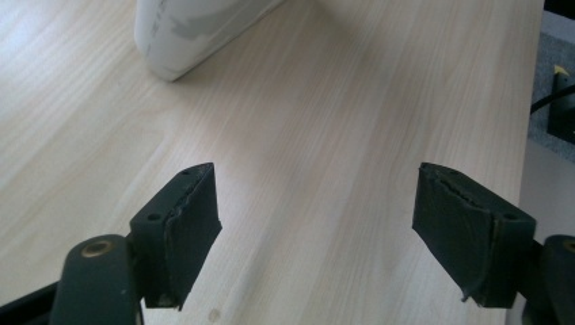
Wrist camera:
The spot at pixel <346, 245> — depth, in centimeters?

17.5

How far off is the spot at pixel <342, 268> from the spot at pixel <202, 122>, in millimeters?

128

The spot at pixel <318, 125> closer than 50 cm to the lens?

yep

